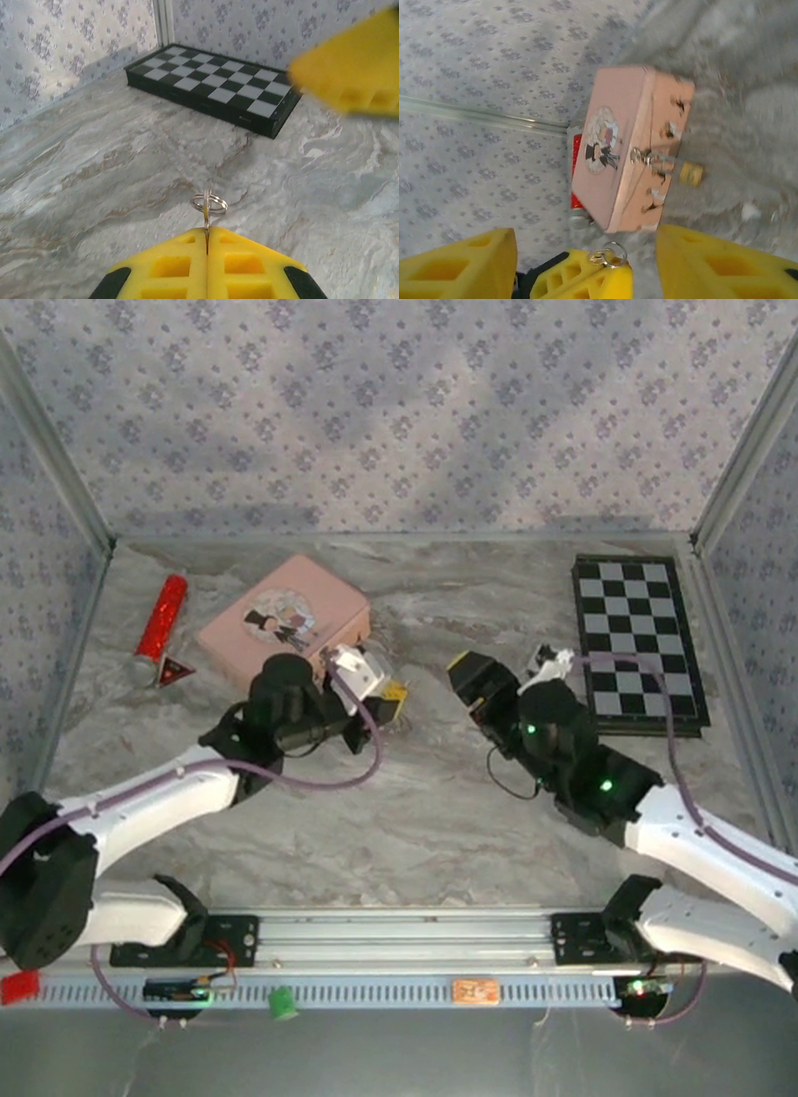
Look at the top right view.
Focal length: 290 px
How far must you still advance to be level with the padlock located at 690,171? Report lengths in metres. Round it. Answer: 0.24
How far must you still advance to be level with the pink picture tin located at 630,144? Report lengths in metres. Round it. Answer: 0.27
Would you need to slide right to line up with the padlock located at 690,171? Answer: yes
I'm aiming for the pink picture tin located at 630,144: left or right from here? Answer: right
